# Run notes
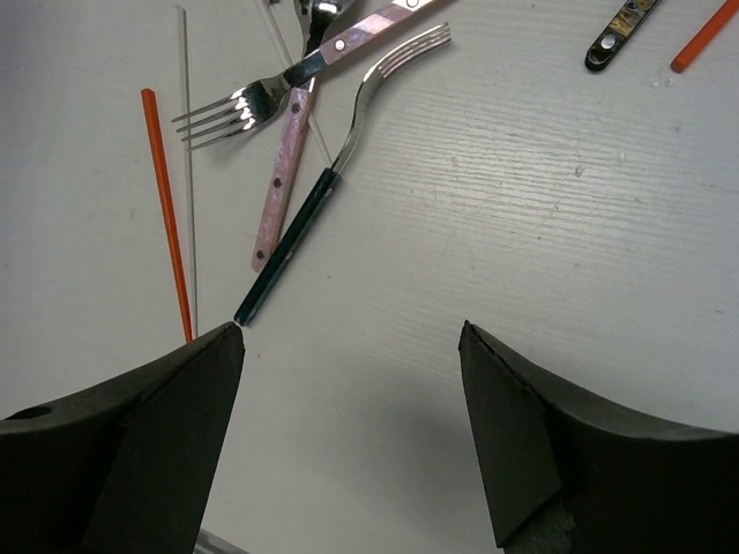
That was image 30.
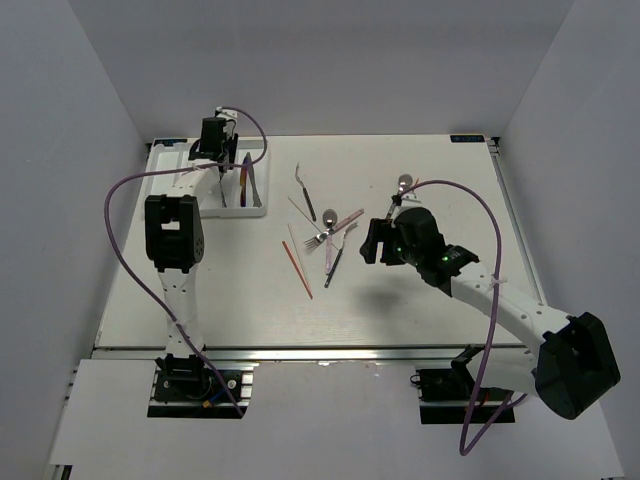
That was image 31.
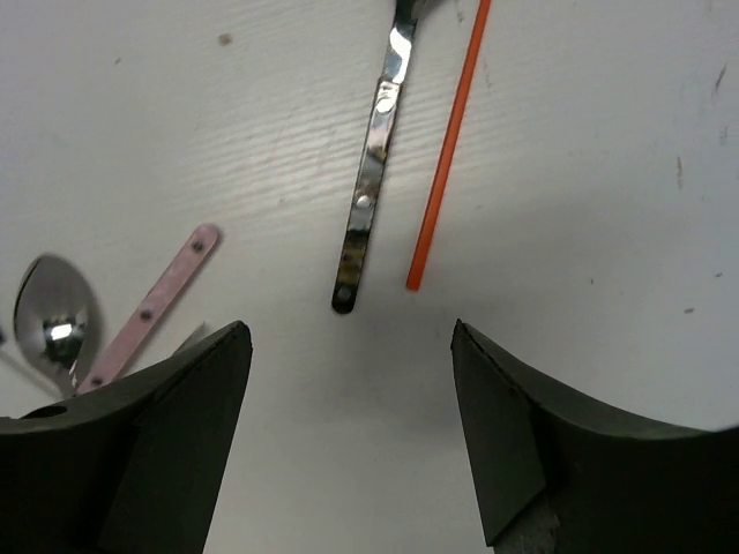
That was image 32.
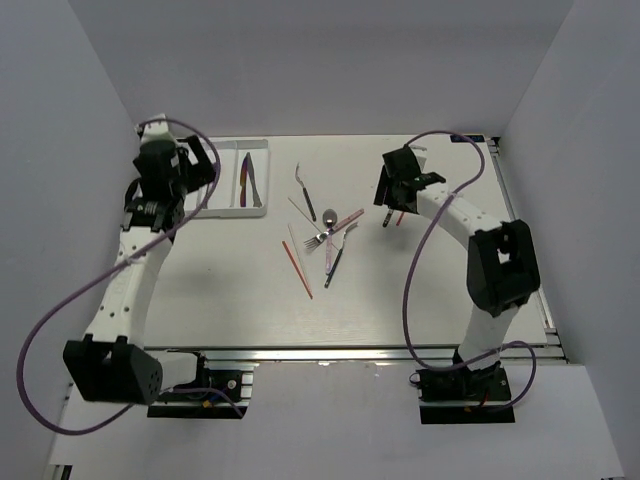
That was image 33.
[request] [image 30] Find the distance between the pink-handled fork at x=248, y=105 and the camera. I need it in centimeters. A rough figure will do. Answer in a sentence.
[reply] That's 28 cm.
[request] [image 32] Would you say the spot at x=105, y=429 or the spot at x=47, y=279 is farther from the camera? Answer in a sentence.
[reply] It's the spot at x=47, y=279.
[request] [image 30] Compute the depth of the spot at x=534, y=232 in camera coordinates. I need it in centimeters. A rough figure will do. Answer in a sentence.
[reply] The spot at x=534, y=232 sits about 24 cm away.
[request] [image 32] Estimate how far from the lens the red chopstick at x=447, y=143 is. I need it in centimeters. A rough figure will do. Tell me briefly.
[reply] Close to 22 cm.
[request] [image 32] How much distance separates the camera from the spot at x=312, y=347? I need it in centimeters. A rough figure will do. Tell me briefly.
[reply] 24 cm.
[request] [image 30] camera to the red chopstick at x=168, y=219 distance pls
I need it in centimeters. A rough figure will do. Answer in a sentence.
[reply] The depth is 31 cm.
